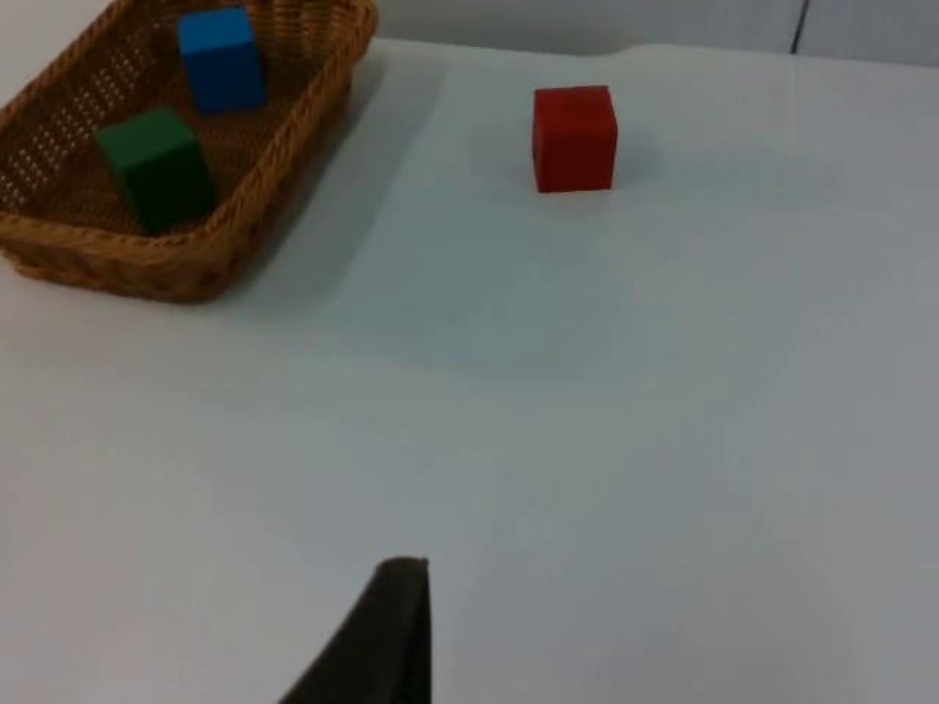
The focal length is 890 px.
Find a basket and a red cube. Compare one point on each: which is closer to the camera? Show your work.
Basket: at (148, 267), depth ≈ 49.0 cm
Red cube: at (574, 138), depth ≈ 57.1 cm
Compare the depths: 49.0 < 57.1
Closer: basket
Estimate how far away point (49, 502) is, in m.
0.46
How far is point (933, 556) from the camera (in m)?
0.42
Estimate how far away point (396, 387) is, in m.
0.50
